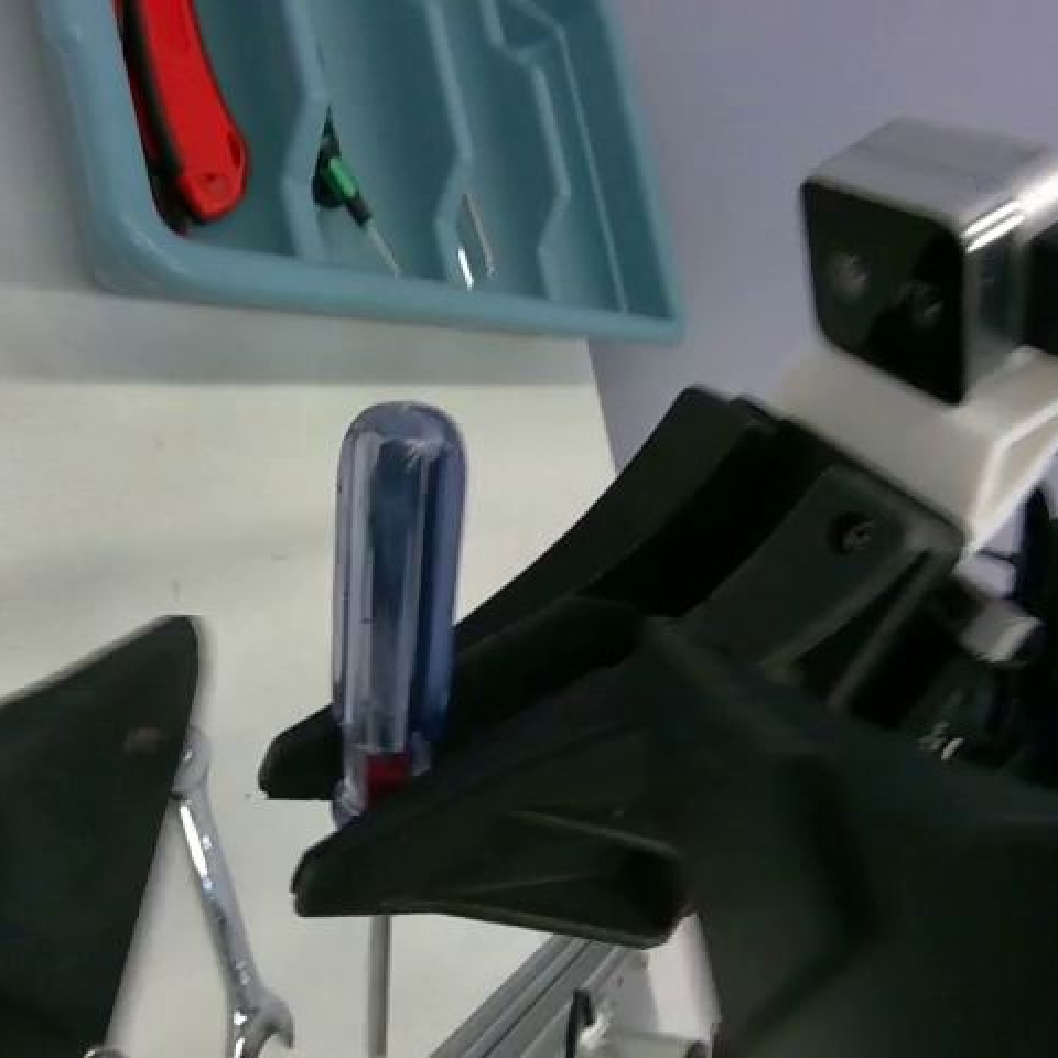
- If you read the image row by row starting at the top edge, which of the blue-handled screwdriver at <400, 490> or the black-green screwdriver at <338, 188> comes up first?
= the black-green screwdriver
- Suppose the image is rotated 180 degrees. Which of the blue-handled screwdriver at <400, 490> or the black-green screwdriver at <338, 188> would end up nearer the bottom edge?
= the black-green screwdriver
